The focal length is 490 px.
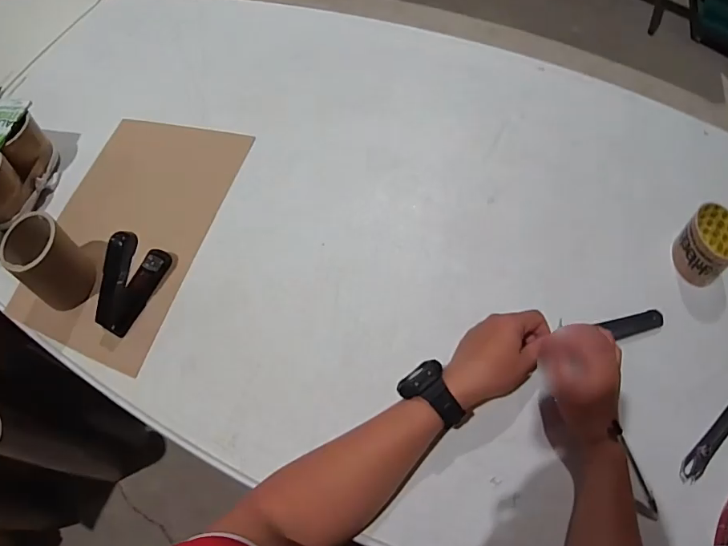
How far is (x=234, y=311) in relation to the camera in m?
0.554

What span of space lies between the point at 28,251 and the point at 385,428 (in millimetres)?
463

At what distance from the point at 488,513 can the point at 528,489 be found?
0.047m

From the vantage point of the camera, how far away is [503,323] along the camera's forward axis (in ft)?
1.521

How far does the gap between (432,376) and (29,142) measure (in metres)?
0.658

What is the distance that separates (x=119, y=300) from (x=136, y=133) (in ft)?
1.083

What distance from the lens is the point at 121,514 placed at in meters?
1.159

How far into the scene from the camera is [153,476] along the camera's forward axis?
1170mm

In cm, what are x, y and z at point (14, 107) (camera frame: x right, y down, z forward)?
(-53.8, -24.9, 59.1)

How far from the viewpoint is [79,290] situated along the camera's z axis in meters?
0.548

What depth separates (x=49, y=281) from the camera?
0.507 meters

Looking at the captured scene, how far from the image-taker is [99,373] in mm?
521

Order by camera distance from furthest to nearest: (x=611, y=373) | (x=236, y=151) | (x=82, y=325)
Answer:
1. (x=236, y=151)
2. (x=82, y=325)
3. (x=611, y=373)

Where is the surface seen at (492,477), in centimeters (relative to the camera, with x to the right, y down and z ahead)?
(13.3, 20.6, 45.4)

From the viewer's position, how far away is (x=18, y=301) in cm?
57.3

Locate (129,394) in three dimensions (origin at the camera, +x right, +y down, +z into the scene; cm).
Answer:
(-26.3, 14.6, 50.8)

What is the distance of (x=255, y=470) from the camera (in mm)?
460

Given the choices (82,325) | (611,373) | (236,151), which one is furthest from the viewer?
(236,151)

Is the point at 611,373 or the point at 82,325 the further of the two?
the point at 82,325

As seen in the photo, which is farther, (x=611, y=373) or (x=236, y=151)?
(x=236, y=151)

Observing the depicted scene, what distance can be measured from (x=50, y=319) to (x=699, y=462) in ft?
2.680

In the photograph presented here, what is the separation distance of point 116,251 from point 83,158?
30.1 cm
